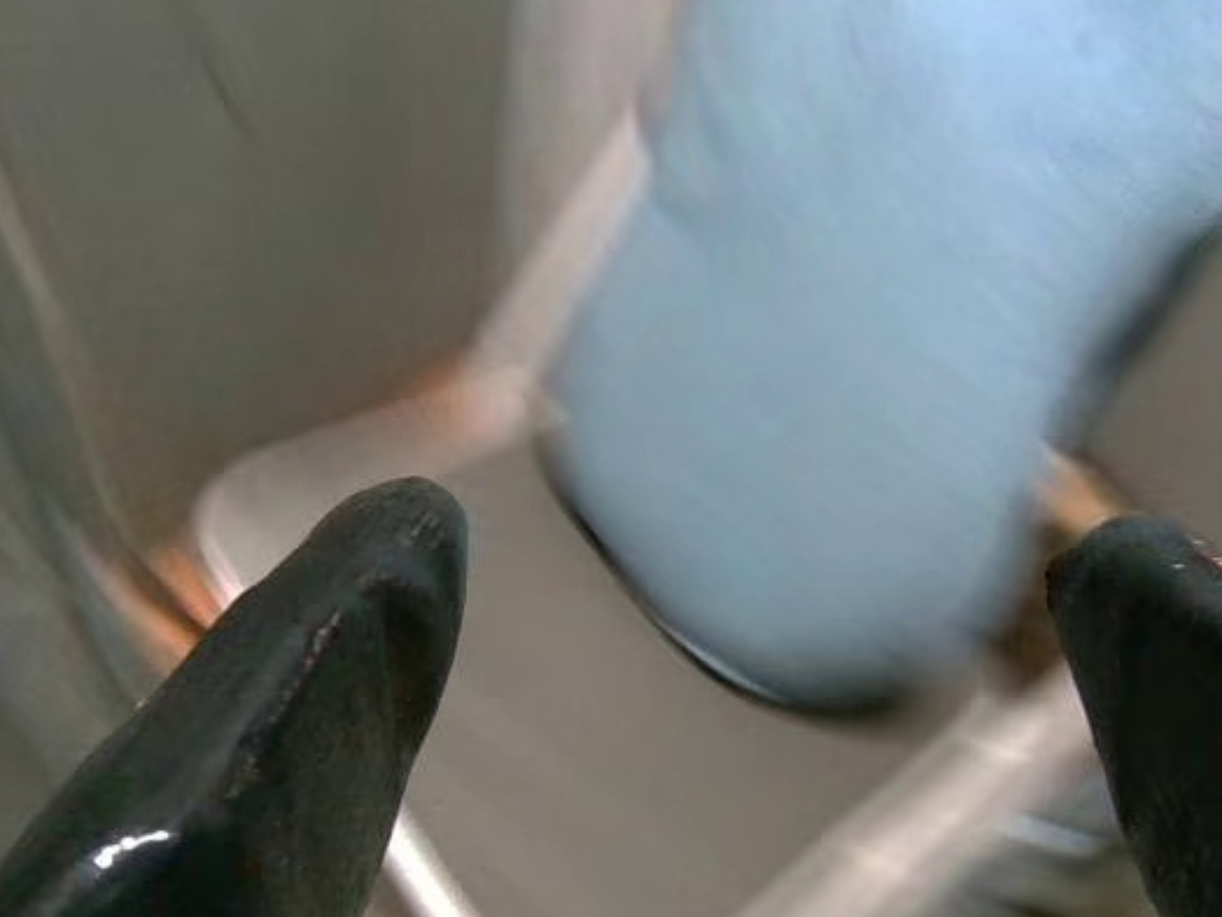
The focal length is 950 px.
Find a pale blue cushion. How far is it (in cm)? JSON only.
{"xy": [952, 276], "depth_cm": 40.5}
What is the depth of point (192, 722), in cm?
6.1
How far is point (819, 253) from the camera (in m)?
0.434
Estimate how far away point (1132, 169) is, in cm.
37.0
